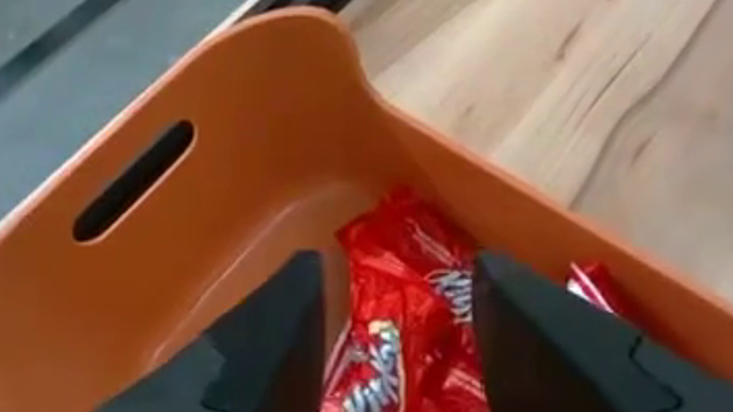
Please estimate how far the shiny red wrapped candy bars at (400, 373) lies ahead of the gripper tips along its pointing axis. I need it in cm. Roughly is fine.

5 cm

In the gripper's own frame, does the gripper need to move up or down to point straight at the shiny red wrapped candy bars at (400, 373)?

down

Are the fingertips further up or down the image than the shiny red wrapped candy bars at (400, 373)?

up

